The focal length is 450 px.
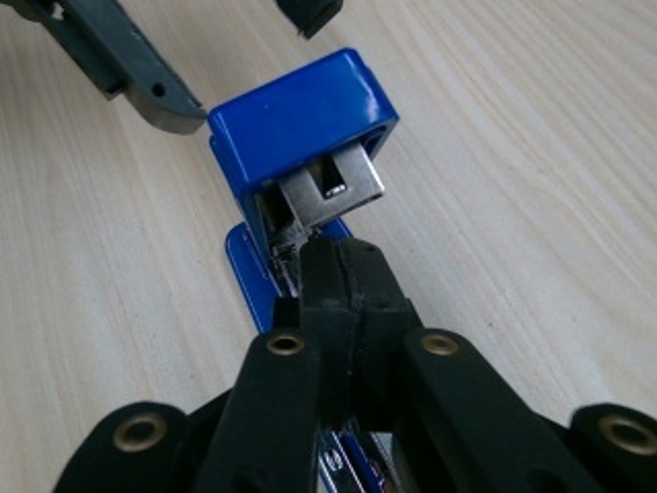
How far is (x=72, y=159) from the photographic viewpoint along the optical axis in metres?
0.209

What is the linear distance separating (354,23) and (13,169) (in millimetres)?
188

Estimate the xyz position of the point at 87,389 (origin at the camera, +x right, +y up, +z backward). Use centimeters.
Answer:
(-9.8, -5.8, -17.3)

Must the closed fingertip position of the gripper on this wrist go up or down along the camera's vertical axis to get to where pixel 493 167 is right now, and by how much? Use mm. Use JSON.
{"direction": "up", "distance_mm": 42}

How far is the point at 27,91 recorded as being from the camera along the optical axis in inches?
8.81

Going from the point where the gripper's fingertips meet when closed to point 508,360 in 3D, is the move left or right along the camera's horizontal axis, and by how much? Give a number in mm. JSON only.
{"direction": "right", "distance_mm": 68}

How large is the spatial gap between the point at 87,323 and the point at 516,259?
0.182 m

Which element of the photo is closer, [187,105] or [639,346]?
[187,105]

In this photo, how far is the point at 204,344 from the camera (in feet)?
0.588

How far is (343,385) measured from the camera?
8.1cm

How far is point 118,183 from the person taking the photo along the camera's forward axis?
0.670 feet

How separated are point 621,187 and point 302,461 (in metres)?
0.205

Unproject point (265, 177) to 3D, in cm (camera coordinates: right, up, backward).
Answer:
(-1.3, 1.5, -9.4)

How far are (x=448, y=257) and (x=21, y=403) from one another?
18.5 centimetres

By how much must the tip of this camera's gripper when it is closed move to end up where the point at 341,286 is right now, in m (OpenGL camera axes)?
(0.002, -0.001, 0.026)

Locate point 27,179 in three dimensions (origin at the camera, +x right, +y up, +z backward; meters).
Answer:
(-0.146, 0.032, -0.206)

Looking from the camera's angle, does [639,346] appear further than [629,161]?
No

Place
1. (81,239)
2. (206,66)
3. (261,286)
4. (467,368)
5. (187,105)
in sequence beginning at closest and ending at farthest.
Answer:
(467,368), (187,105), (261,286), (81,239), (206,66)

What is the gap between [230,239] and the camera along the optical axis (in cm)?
18.4

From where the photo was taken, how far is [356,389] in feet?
0.266

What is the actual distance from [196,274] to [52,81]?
0.457ft

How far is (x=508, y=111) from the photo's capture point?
215mm

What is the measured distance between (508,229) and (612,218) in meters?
0.044

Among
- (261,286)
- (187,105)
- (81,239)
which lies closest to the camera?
(187,105)

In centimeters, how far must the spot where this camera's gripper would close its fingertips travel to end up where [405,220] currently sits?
9.2

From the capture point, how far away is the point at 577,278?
18.7 centimetres
